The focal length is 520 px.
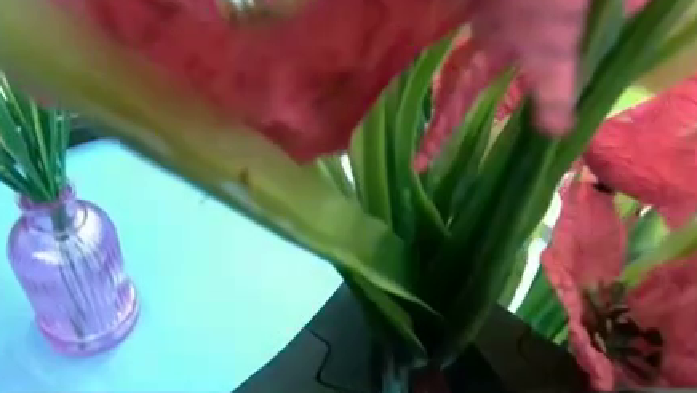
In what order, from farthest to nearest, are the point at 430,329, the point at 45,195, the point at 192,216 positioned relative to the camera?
1. the point at 192,216
2. the point at 45,195
3. the point at 430,329

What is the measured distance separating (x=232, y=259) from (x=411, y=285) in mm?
374

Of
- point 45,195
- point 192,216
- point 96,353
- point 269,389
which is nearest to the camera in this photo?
point 269,389

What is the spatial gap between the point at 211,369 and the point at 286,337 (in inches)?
2.27

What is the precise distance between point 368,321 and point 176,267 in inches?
14.76

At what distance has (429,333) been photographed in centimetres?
7.9

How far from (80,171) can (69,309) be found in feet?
0.619

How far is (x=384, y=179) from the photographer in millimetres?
81

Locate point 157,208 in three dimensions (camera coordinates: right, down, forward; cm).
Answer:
(-16.9, 1.1, 46.6)

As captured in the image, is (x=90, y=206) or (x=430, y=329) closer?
(x=430, y=329)

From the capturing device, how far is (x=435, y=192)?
0.272ft

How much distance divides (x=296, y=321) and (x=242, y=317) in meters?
0.041

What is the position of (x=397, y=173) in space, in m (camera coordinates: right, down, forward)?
(0.008, -0.004, 0.081)

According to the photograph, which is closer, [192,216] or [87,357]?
[87,357]

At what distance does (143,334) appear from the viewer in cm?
37.8

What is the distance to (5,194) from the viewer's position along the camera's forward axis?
0.454 m

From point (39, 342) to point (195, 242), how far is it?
0.134m

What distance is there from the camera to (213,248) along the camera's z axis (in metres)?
0.443

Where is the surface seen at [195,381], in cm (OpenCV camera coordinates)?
(-10.5, 12.7, 35.8)

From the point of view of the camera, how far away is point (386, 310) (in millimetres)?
78

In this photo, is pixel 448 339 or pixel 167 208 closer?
pixel 448 339

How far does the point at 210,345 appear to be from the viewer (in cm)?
37.8

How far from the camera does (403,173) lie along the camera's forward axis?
0.268ft
